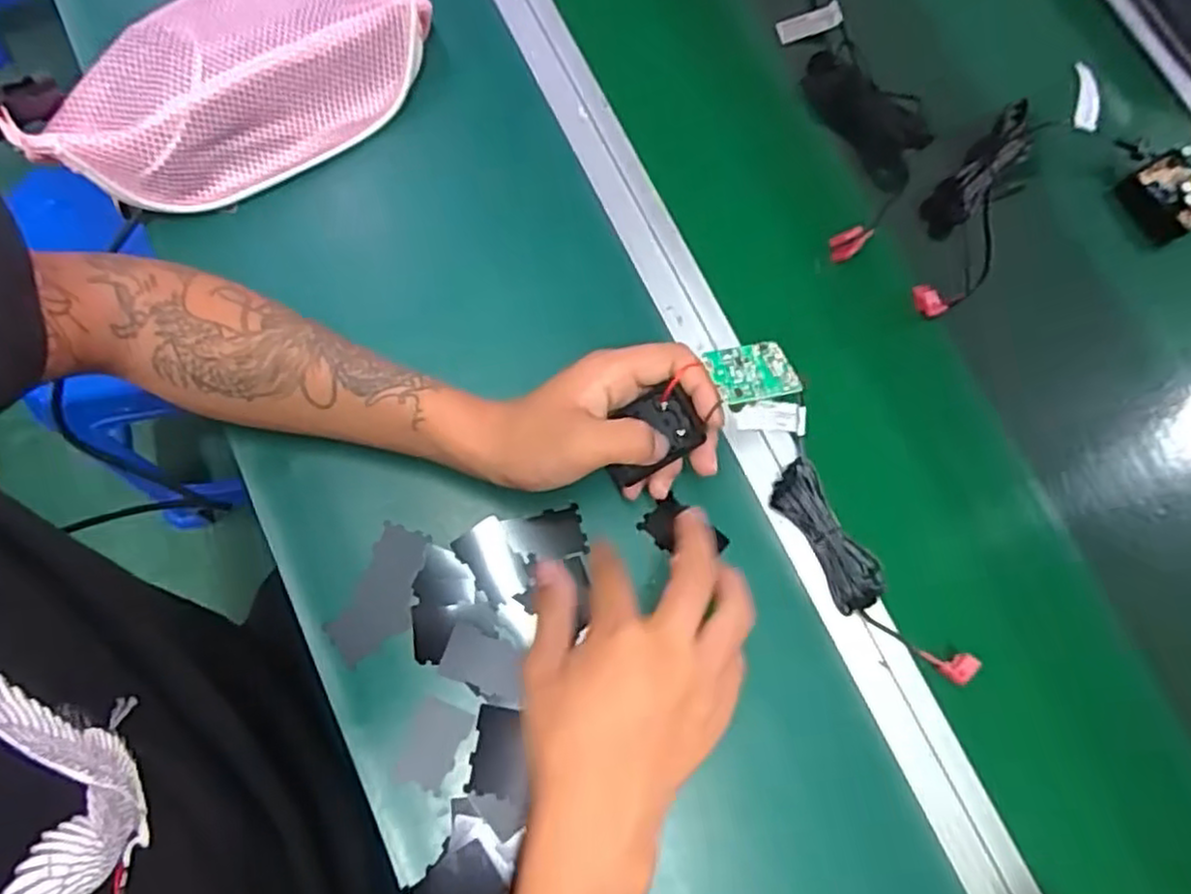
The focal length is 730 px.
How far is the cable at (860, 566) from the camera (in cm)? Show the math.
Edge pixels: (781, 470), (963, 687)
Real size ≈ 17.9 cm
Size in the image = √((963 - 781)² + (687 - 470)²) = 283 px
Distance from the camera = focal length · real size / size in the image = 730 · 17.9 / 283 = 46.2 cm
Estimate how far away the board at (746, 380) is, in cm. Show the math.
Edge pixels: (701, 353), (804, 390)
Real size ≈ 6.0 cm
Size in the image = √((804 - 701)² + (390 - 353)²) = 109 px
Distance from the camera = focal length · real size / size in the image = 730 · 6.0 / 109 = 40.2 cm
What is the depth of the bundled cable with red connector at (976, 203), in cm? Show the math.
Edge pixels: (1012, 104), (938, 317)
Real size ≈ 16.3 cm
Size in the image = √((1012 - 938)² + (317 - 104)²) = 225 px
Distance from the camera = focal length · real size / size in the image = 730 · 16.3 / 225 = 52.9 cm
